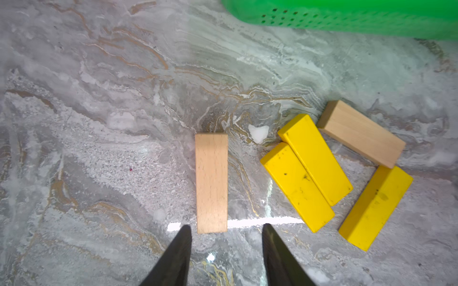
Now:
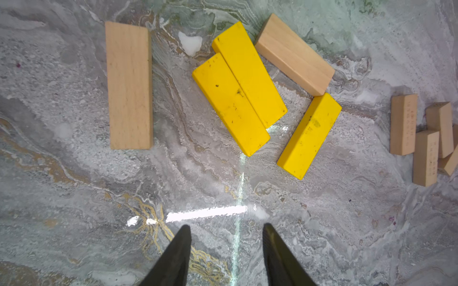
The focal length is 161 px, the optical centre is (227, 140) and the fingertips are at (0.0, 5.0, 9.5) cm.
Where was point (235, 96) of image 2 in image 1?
[301, 181]
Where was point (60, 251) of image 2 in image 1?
out of view
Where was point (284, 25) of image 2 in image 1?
[352, 109]
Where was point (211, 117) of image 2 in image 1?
[275, 193]
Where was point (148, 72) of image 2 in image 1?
[227, 169]
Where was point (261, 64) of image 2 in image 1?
[328, 149]
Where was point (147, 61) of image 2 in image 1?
[226, 161]
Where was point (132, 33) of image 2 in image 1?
[216, 141]
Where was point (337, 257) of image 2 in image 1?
out of view
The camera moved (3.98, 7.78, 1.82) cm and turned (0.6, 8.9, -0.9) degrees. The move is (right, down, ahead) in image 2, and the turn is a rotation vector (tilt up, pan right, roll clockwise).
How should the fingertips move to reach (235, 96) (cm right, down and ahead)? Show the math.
Same point in image 1: (301, 181)
Lens distortion: small
Corrected for the turn = (301, 181) rotated by (-0.6, -8.9, 0.9) degrees = (272, 181)
Disparity in y = 181 - 96 = 85 px
Pixels from centre = 181 - 140 = 41 px
Depth = (focal length × move down - pixels from centre × move ahead) / disparity = (161 × 7.78 - 41 × 1.82) / 85 = (1252.58 - 74.62) / 85 = 1177.96 / 85 = 13.9 cm
Right of the camera ≈ 0.7 cm
Down from the camera ≈ -3.6 cm
Offset = (right, down, depth) - fingertips = (0.7, -3.6, 13.9) - (0.0, 5.0, 9.5) = (0.7, -8.6, 4.4) cm
Between the fingers? no
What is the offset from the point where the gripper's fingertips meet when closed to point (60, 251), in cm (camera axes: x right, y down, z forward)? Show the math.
Same point in image 1: out of view, so can't triangulate
Depth by eye ≈ 14.0 cm
Right of the camera ≈ -14.6 cm
Down from the camera ≈ 9.1 cm
Offset = (right, down, depth) - fingertips = (-14.6, 9.1, 14.0) - (0.0, 5.0, 9.5) = (-14.6, 4.1, 4.5) cm
Between the fingers? no
